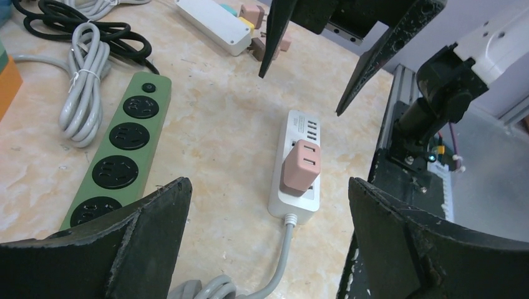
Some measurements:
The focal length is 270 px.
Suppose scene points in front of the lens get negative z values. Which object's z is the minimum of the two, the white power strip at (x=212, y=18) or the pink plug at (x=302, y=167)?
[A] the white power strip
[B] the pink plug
[A]
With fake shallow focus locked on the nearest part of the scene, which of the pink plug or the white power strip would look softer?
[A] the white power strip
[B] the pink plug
[A]
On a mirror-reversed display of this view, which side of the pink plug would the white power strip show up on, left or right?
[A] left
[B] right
[B]
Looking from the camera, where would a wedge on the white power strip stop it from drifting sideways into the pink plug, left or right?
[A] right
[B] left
[A]
